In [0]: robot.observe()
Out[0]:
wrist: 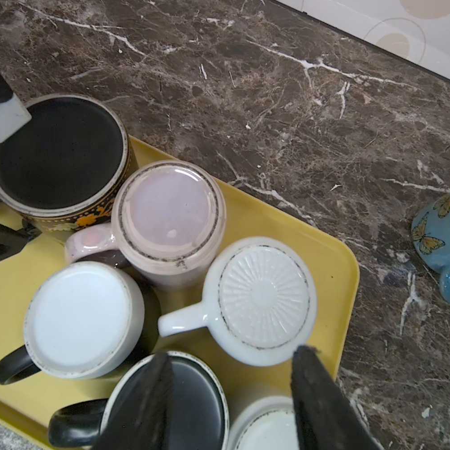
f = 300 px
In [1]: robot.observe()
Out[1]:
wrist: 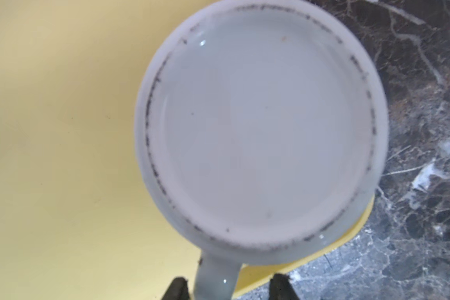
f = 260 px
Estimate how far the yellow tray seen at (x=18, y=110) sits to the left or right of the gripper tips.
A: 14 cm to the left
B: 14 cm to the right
A: 14 cm to the left
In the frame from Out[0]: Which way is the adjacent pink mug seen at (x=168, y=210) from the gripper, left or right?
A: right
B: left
B: left
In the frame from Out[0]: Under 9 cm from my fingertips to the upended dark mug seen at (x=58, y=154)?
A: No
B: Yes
A: No
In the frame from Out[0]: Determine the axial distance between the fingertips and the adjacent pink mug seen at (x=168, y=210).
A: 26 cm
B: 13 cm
B: 13 cm
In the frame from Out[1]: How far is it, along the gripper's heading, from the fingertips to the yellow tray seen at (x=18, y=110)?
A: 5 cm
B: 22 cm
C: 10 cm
C: 10 cm
